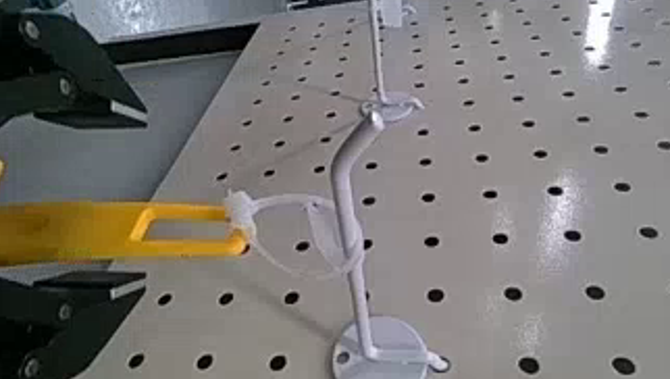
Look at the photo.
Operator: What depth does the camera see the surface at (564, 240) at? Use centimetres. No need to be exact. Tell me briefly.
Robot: The depth of the surface at (564, 240) is 18 cm.
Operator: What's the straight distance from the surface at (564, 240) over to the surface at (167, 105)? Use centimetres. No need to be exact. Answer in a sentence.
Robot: The actual distance between the surface at (564, 240) and the surface at (167, 105) is close to 35 cm.
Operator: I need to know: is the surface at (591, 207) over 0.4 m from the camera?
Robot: No
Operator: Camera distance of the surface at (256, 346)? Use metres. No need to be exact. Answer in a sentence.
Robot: Along the camera's viewing axis, the surface at (256, 346) is 0.17 m out.
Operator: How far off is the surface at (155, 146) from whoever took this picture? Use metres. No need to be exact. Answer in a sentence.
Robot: From the viewpoint of this photo, the surface at (155, 146) is 0.36 m away.
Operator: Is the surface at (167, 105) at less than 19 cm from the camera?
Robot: No
